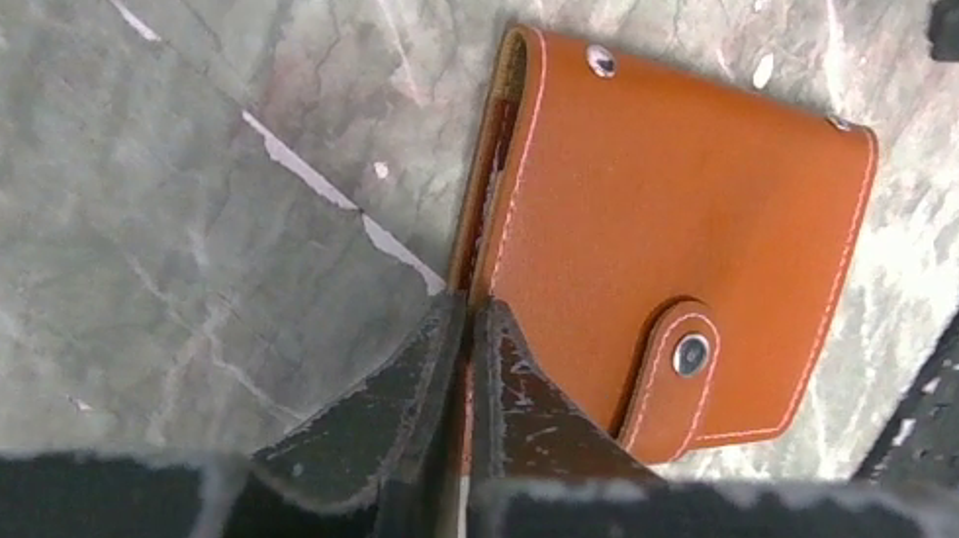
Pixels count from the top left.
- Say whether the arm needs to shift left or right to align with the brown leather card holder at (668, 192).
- right
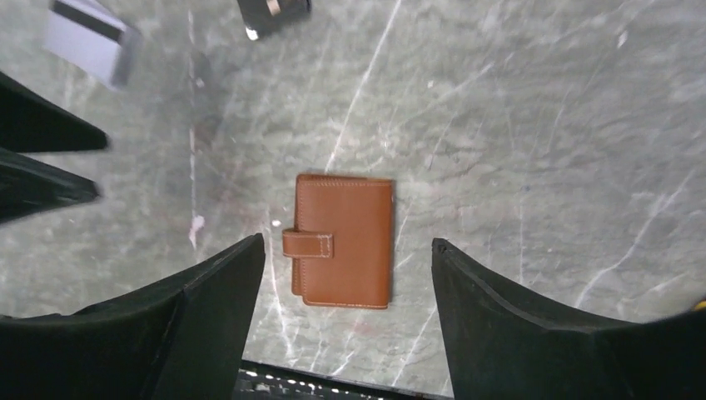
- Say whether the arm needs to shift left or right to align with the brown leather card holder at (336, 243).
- left
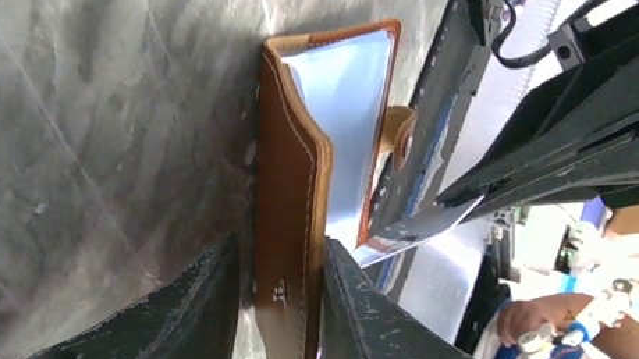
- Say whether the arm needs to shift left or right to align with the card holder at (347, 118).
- right
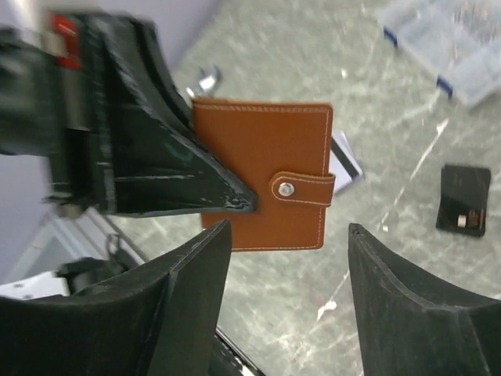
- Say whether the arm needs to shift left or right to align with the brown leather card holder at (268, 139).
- left
